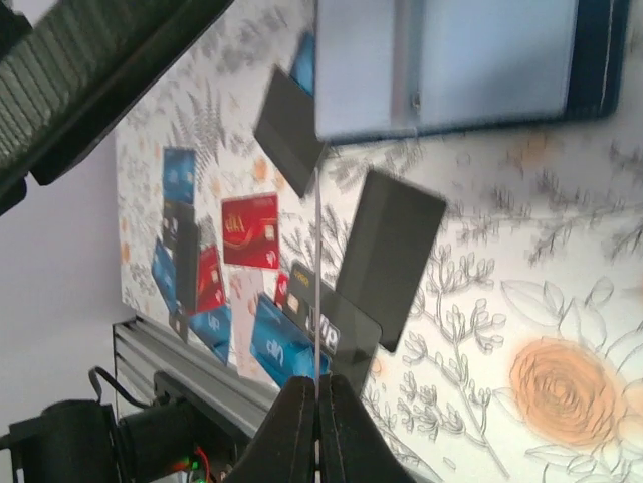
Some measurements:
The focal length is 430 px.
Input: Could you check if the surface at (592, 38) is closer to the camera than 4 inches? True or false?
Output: False.
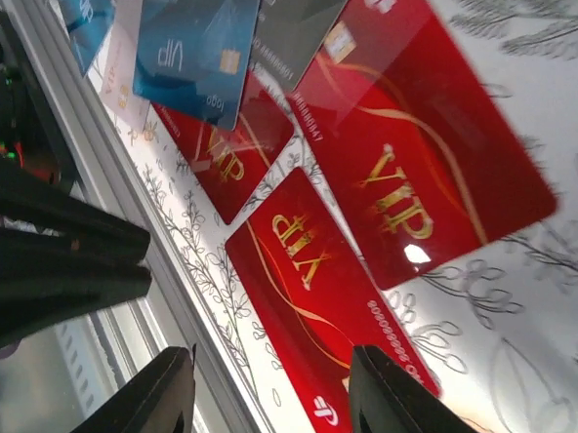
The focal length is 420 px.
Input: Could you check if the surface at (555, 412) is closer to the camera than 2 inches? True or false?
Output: False.
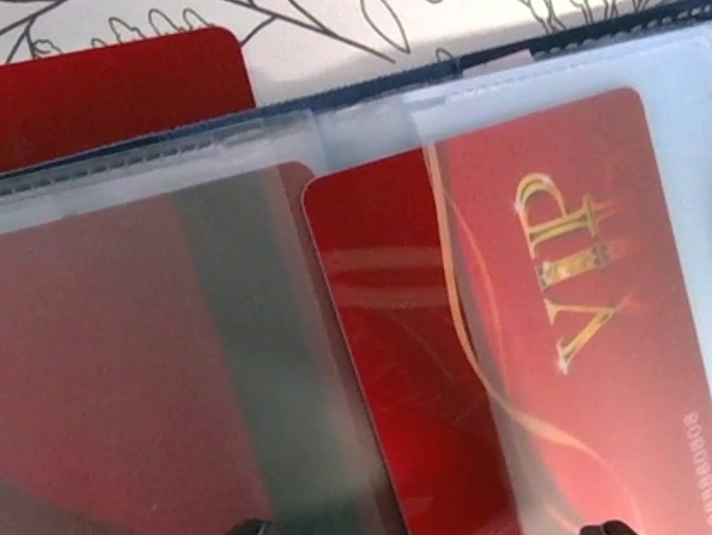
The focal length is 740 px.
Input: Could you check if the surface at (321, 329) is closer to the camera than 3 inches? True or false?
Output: False.
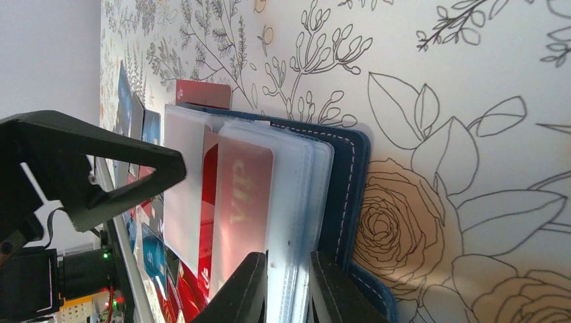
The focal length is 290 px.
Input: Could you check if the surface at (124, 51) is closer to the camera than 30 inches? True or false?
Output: True.
